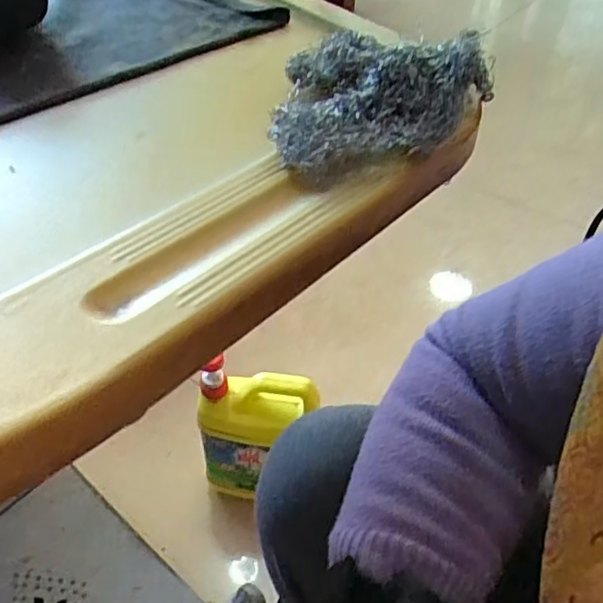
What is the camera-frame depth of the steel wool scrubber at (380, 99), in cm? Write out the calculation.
Edges: (272, 115), (493, 79)
Physical span across the view ≈ 8.0 cm
Apparent span = √((493 - 272)² + (115 - 79)²) = 224 px
Focal length ≈ 610 px
Depth = focal length · physical span / apparent span = 610 · 8.0 / 224 = 21.8 cm
